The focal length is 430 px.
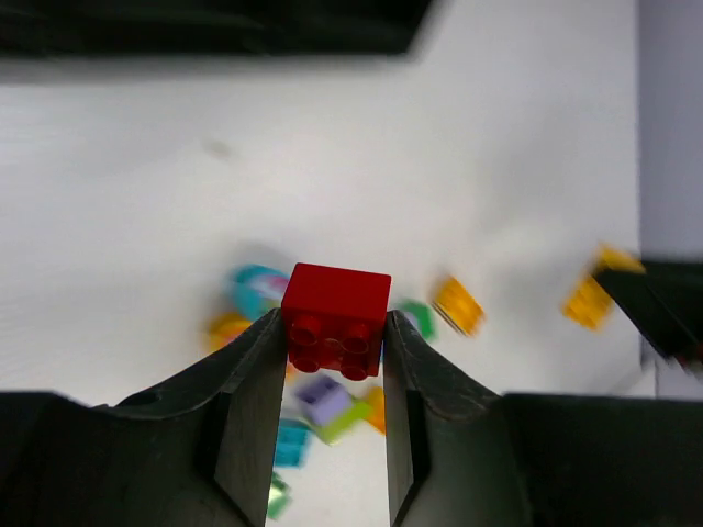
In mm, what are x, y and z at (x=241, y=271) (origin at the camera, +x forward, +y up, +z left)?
(310, -1, 76)

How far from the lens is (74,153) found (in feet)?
0.808

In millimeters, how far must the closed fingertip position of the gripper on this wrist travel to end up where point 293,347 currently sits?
17

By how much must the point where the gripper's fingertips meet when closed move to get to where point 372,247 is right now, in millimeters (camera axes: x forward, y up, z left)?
(224, 37, -28)

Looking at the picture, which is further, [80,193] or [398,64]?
[398,64]

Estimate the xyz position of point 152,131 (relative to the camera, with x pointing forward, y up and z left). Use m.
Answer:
(0.268, 0.087, 0.122)

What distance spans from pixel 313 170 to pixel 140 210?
0.424 ft

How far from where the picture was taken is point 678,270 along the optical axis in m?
0.296

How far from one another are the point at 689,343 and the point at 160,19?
0.386 meters

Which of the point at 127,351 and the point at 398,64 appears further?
the point at 398,64

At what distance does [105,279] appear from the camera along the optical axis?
0.862 feet

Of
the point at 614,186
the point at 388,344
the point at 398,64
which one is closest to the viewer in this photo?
the point at 388,344

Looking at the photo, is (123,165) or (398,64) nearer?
(123,165)

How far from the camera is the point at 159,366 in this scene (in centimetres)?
28.6

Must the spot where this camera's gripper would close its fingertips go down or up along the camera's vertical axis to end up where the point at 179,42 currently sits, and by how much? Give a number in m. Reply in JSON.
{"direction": "up", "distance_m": 0.146}

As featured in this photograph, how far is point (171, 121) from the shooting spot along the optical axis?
27.4 cm

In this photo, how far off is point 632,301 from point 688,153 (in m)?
0.463

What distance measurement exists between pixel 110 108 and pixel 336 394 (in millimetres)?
247

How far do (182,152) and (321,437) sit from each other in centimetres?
23.5

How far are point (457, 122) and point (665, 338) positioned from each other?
0.253m

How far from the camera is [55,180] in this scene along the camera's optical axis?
0.243 m

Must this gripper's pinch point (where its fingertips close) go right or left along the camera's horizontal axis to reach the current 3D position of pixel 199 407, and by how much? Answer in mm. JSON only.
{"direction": "left", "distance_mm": 17}

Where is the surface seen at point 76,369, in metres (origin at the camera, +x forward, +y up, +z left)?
(0.259, -0.060, 0.165)

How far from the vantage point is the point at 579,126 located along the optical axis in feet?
1.747

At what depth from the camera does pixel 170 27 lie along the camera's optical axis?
0.231m

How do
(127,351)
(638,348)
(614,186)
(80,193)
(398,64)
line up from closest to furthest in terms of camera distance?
(80,193) → (127,351) → (398,64) → (614,186) → (638,348)

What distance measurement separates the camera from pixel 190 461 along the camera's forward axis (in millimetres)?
60
